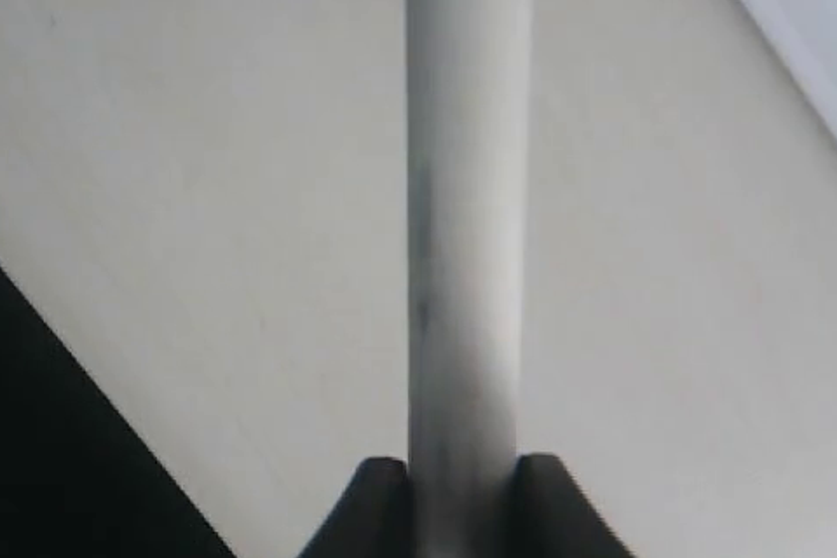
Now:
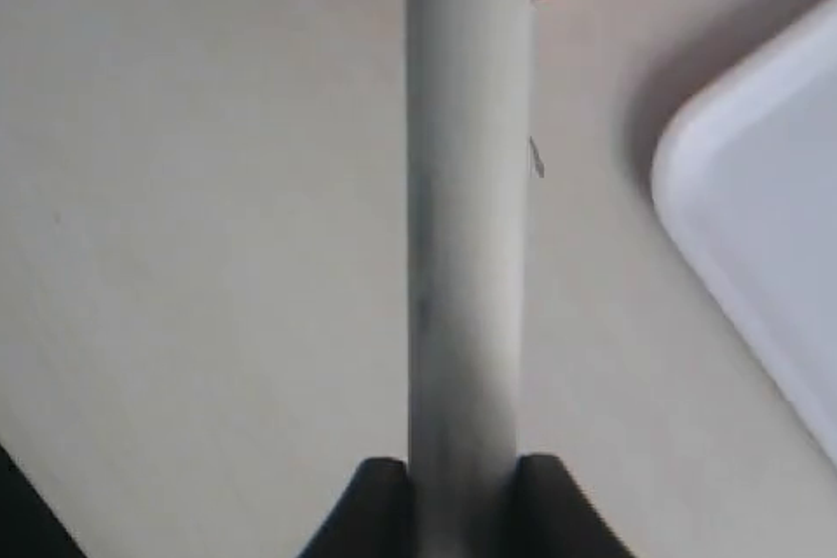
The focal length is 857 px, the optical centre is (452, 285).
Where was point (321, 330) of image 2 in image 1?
[352, 138]
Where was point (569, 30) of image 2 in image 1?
out of view
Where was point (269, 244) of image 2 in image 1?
[290, 43]
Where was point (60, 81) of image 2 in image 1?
out of view
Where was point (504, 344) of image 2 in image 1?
moved
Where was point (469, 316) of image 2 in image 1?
moved
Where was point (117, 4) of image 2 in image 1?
out of view
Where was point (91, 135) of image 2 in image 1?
out of view
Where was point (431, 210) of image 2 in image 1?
moved
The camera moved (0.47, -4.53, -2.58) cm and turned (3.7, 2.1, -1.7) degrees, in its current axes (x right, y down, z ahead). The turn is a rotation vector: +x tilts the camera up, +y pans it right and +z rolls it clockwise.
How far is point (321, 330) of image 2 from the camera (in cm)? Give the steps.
Match in image 1: (352, 138)
Lens distortion: small
Without the rotation = (352, 138) rotated by (-3.7, -2.1, 1.7) degrees = (325, 191)
Parallax in y = 191 − 330 = -139 px
Pixels from centre = 191 − 285 = -94 px
Depth = (focal length × move down − pixels from centre × move ahead) / parallax = (857 × (-4.53) − (-94) × (-2.58)) / (-139) = (-3882.21 − 242.52) / (-139) = -4124.73 / (-139) = 29.7 cm
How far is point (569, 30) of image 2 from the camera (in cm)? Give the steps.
Match in image 1: out of view, so can't triangulate
Depth by eye ≈ 27.7 cm
